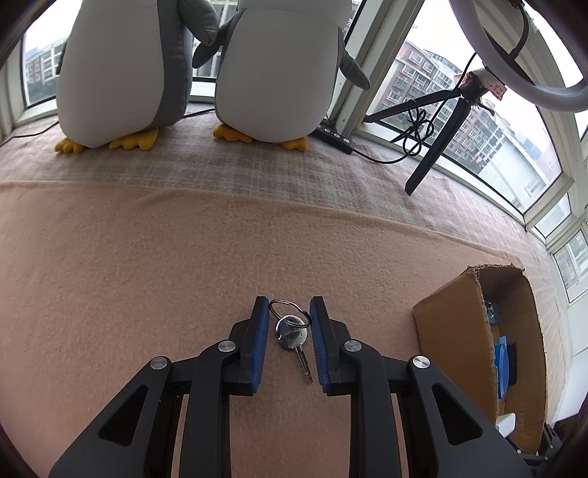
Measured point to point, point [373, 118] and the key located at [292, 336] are 31.6 cm apart.
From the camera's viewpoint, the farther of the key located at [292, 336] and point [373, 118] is point [373, 118].
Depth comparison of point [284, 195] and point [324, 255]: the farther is point [284, 195].
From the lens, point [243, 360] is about 7.1 cm away.
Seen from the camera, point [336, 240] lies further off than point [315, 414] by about 7.3 cm.
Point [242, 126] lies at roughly 20.0 cm from the camera.
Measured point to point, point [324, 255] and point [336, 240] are 2.0 cm apart.
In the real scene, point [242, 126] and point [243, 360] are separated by 20.6 cm, point to point.
